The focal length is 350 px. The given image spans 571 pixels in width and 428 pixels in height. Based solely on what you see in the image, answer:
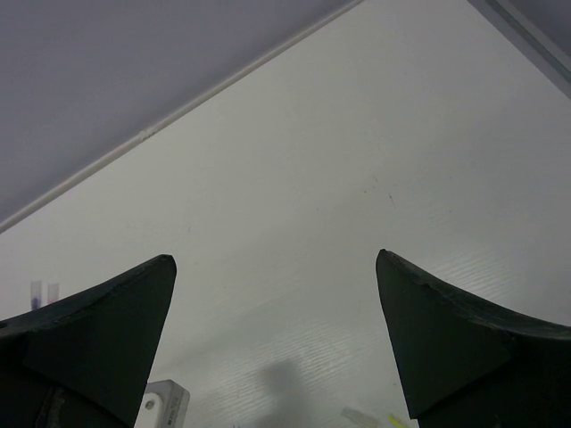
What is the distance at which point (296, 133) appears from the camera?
46.5 centimetres

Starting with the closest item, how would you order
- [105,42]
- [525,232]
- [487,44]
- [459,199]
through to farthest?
[525,232]
[459,199]
[487,44]
[105,42]

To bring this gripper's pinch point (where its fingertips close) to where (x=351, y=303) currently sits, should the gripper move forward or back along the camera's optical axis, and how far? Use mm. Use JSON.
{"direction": "forward", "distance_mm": 218}

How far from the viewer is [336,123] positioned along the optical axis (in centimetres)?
44.7

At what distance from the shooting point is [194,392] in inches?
15.63

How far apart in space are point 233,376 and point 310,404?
9.1 centimetres

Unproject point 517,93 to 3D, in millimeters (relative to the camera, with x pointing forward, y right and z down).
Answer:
(376, 249, -133)

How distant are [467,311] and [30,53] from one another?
1.791 ft

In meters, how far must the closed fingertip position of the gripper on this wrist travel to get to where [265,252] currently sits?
0.276

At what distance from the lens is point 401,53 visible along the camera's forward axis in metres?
0.447

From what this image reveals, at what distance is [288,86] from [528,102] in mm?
292

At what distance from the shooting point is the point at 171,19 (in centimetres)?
45.5

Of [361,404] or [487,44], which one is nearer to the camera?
[361,404]

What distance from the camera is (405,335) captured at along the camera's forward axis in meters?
0.115

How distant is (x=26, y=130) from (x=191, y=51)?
10.66 inches

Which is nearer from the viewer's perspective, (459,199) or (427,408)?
(427,408)

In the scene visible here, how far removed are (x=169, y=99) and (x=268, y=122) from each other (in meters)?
0.186

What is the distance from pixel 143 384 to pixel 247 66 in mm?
517

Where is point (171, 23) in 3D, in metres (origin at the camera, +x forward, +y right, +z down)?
(0.459, -0.152, -0.254)

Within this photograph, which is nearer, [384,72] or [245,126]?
[384,72]

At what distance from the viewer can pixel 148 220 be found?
1.676ft

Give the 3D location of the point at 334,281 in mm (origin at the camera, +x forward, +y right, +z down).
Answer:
(381, 51, 70)

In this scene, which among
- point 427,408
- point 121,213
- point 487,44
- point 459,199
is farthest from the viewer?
point 121,213

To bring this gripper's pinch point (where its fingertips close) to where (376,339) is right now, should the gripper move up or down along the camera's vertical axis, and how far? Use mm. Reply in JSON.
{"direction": "down", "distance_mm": 102}

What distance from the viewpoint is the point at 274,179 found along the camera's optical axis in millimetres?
453

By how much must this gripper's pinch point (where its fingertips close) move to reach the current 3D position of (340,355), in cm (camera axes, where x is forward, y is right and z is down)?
(20.4, 5.9, 12.0)

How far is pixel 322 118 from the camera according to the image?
18.02 inches
